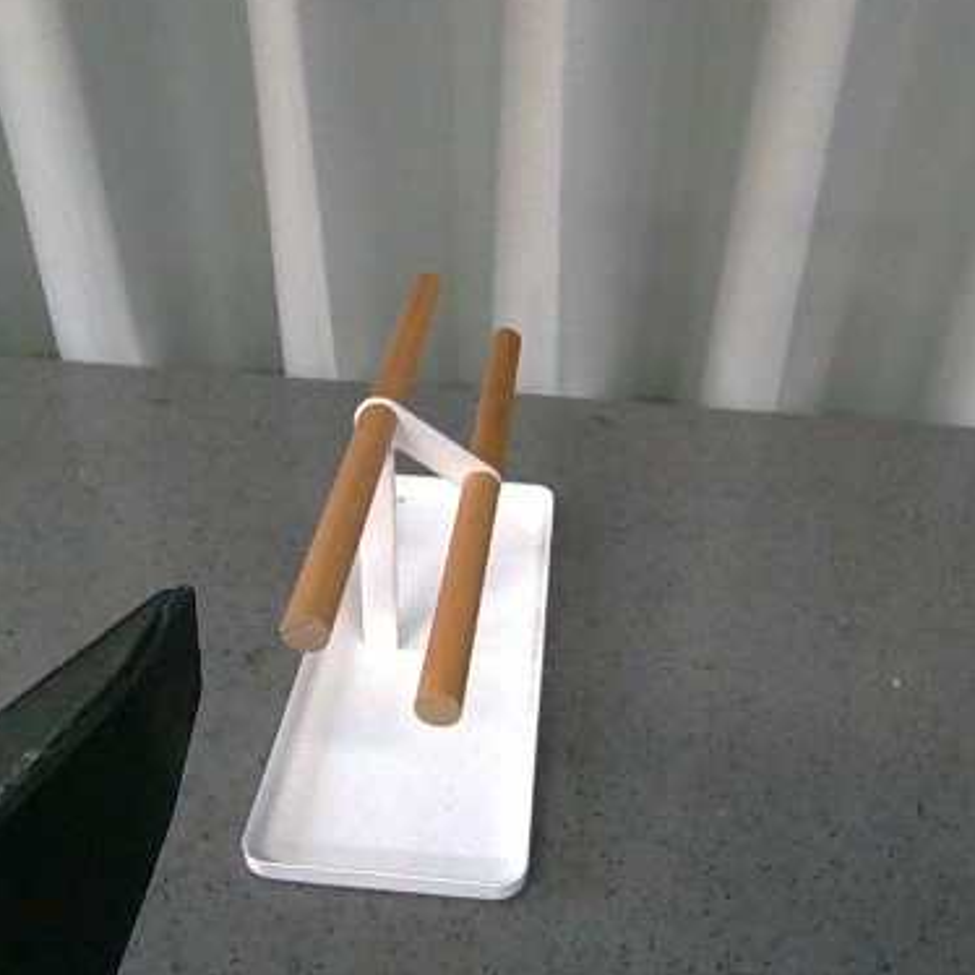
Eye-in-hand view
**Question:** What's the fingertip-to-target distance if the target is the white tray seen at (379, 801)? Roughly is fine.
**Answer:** 0.35 meters

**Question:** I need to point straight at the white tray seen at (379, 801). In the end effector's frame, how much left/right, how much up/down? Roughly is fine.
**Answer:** left by 0.06 meters / down by 0.27 meters

